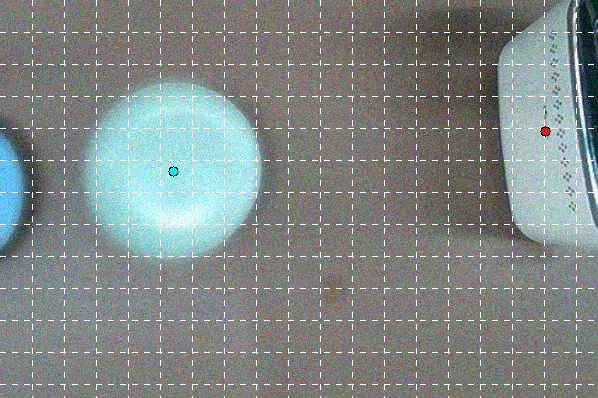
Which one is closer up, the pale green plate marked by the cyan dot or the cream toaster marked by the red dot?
the cream toaster
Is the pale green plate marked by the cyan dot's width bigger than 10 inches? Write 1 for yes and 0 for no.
0
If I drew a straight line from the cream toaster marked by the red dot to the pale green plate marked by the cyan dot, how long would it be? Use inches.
15.7 inches
